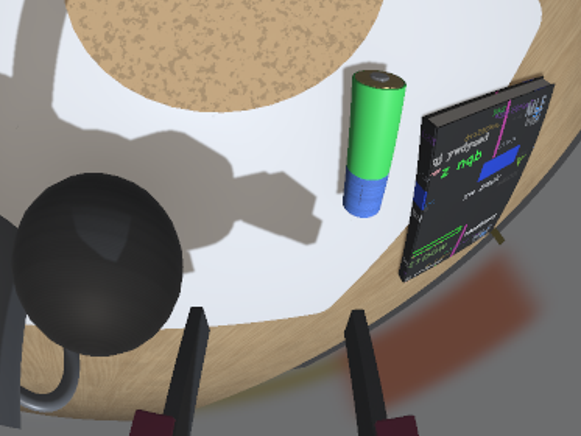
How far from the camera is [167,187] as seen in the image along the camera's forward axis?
10.9 centimetres

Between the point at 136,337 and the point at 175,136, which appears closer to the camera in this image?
the point at 136,337

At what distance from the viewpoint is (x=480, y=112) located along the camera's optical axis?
0.118 metres

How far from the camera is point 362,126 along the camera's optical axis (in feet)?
0.328

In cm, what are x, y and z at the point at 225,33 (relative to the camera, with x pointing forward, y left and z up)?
(6.9, 1.9, 5.7)

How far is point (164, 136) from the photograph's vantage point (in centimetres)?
9.2

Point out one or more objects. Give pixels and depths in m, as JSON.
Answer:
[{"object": "coaster", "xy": [223, 5], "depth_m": 0.062}, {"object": "ball", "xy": [97, 263], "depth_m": 0.056}, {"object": "battery", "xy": [371, 139], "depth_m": 0.102}, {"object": "book", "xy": [469, 170], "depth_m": 0.156}]

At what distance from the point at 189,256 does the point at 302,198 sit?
0.235 feet

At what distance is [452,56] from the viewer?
102 mm

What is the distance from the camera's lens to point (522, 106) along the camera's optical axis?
0.125m

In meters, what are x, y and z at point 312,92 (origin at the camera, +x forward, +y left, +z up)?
(0.099, -0.009, 0.049)

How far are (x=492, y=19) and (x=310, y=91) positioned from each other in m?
0.112

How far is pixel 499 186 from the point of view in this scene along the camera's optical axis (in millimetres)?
192

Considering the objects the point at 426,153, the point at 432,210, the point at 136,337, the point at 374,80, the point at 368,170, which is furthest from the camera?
the point at 432,210

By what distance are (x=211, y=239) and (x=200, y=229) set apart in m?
0.010

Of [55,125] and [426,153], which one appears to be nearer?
[55,125]

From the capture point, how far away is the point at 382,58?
9.5 cm

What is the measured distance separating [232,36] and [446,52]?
0.098 m
